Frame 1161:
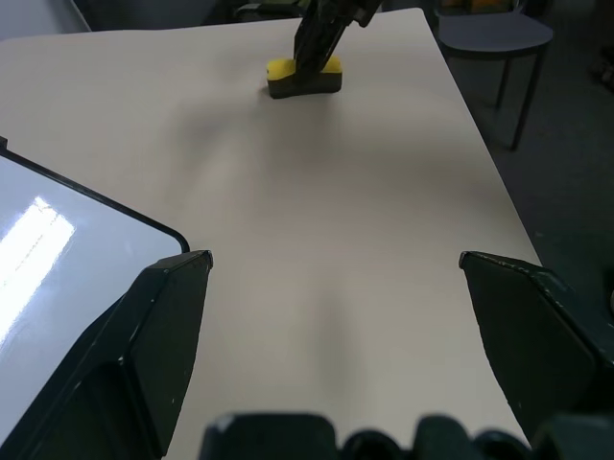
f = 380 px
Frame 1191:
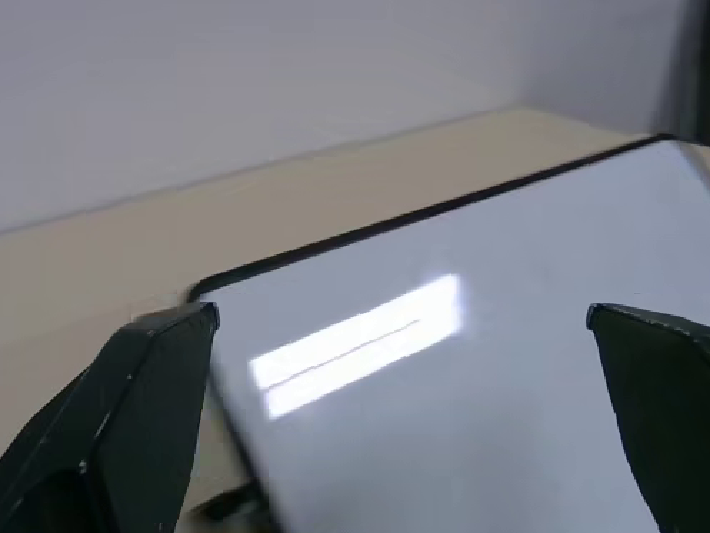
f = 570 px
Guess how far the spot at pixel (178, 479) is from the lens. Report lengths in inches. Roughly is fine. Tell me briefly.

Estimated at 3 inches.

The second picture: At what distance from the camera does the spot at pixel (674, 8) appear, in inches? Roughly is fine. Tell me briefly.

Close to 35 inches.

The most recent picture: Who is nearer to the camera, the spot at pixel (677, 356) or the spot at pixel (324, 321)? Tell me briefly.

Should be the spot at pixel (677, 356).

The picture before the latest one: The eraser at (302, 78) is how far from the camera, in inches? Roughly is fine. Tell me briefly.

Looks like 14 inches.

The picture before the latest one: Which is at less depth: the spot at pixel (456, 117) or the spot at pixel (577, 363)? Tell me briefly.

The spot at pixel (577, 363) is closer to the camera.

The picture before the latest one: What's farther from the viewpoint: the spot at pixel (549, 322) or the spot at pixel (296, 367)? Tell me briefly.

Probably the spot at pixel (296, 367).

